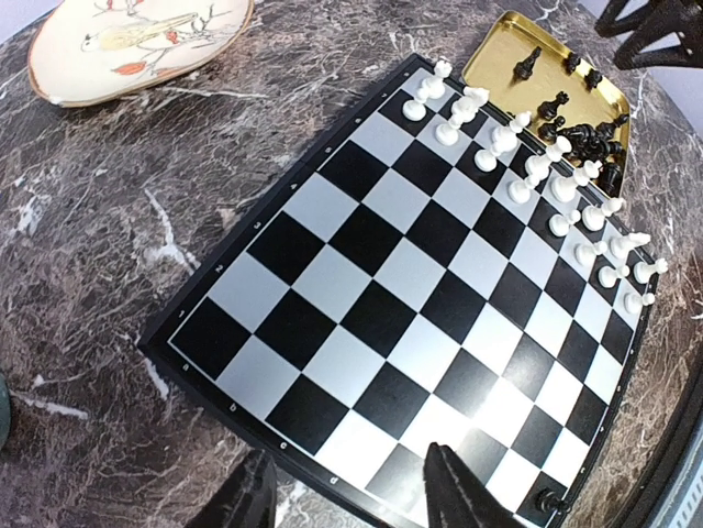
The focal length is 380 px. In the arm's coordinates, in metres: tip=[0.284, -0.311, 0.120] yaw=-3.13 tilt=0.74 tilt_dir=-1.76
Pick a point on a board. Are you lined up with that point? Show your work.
Board: pixel (389, 308)
Spot straight below the gripper: (317, 426)
Error right in the picture ≈ 0.039 m
Error up in the picture ≈ 0.062 m
Picture right, in the arm's axes = (cos(yaw), sin(yaw)) = (cos(-3.13), sin(-3.13)) = (-1.000, -0.012)
Picture up, in the arm's axes = (-sin(yaw), cos(yaw)) = (0.012, -1.000)
Move = error right · picture right + error up · picture up = 0.039 · (-1.000, -0.012) + 0.062 · (0.012, -1.000) = (-0.038, -0.062) m
Target = tip + move = (0.284, -0.311) + (-0.038, -0.062) = (0.246, -0.373) m
Distance to move = √((-0.038)² + (-0.062)²) = 0.073 m
Lined up (within 0.02 m)? 0.073 ≥ 0.02, so no
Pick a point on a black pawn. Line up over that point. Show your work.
Black pawn: pixel (523, 68)
Spot straight below the gripper: (317, 426)
Error right in the picture ≈ 0.184 m
Error up in the picture ≈ 0.282 m
Picture right, in the arm's axes = (cos(yaw), sin(yaw)) = (cos(-3.13), sin(-3.13)) = (-1.000, -0.012)
Picture up, in the arm's axes = (-sin(yaw), cos(yaw)) = (0.012, -1.000)
Move = error right · picture right + error up · picture up = 0.184 · (-1.000, -0.012) + 0.282 · (0.012, -1.000) = (-0.181, -0.284) m
Target = tip + move = (0.284, -0.311) + (-0.181, -0.284) = (0.103, -0.595) m
Distance to move = √((-0.181)² + (-0.284)²) = 0.337 m
Lined up before the move (within 0.02 m)? 0.337 ≥ 0.02, so no
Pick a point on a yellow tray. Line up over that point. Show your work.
Yellow tray: pixel (513, 35)
Spot straight below the gripper: (317, 426)
Error right in the picture ≈ 0.199 m
Error up in the picture ≈ 0.348 m
Picture right, in the arm's axes = (cos(yaw), sin(yaw)) = (cos(-3.13), sin(-3.13)) = (-1.000, -0.012)
Picture up, in the arm's axes = (-sin(yaw), cos(yaw)) = (0.012, -1.000)
Move = error right · picture right + error up · picture up = 0.199 · (-1.000, -0.012) + 0.348 · (0.012, -1.000) = (-0.195, -0.350) m
Target = tip + move = (0.284, -0.311) + (-0.195, -0.350) = (0.089, -0.661) m
Distance to move = √((-0.195)² + (-0.350)²) = 0.401 m
Lined up before the move (within 0.02 m)? 0.401 ≥ 0.02, so no
